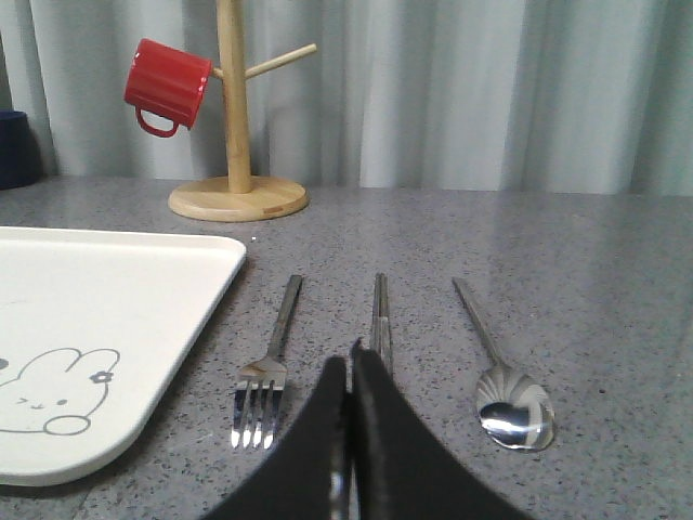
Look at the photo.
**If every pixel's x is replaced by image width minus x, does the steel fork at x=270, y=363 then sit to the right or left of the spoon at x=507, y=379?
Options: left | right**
right

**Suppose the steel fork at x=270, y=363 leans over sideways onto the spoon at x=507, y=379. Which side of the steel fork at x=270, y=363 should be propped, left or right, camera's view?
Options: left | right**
right

